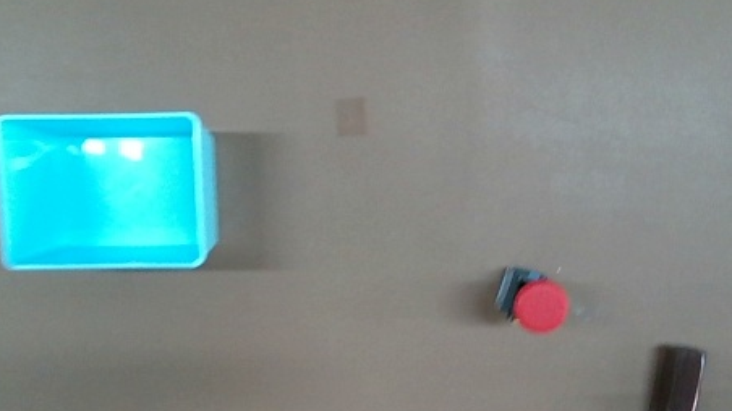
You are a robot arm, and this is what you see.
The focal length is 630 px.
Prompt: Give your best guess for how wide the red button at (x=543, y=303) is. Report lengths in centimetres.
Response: 4.0 centimetres

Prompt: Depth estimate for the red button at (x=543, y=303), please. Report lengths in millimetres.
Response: 453 millimetres

